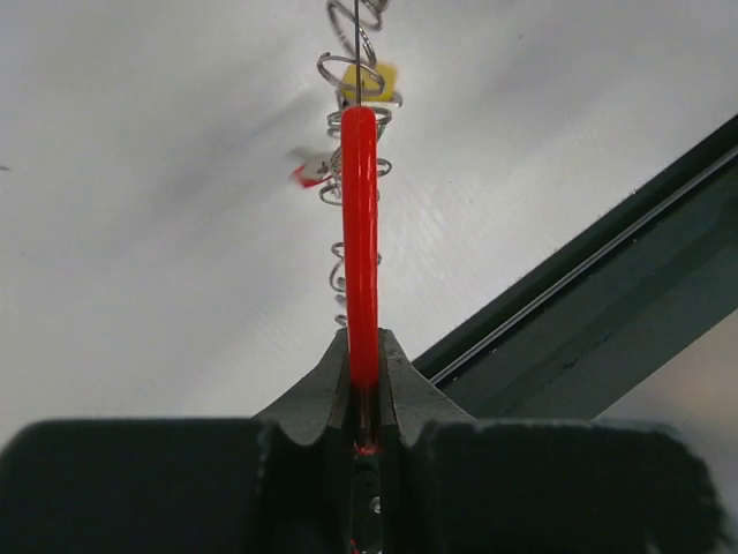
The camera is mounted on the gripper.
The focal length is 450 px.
Checking: how far is pixel (314, 256) from my camera right now (centimetres)? Leave out the unit.
31.3
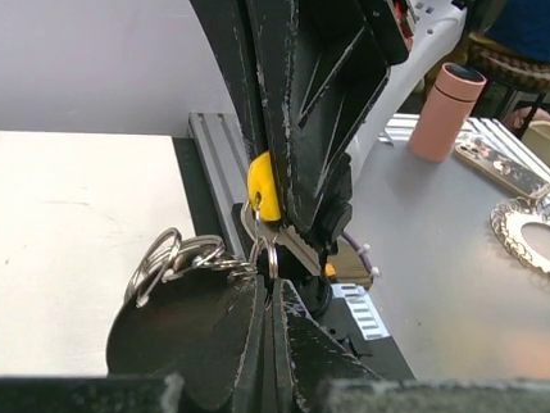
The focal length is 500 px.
Checking: how far is pixel (241, 44) from my camera right now (centimetres)? Leave out the unit.
17.4
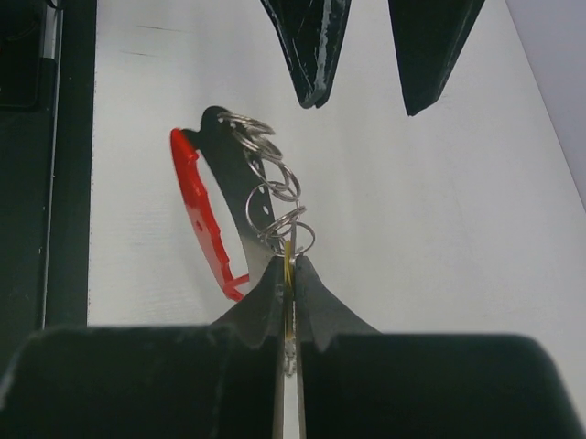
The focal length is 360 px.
Checking: how far is pixel (109, 40) from my camera right now (centimetres)? Leave out the unit.
39.6
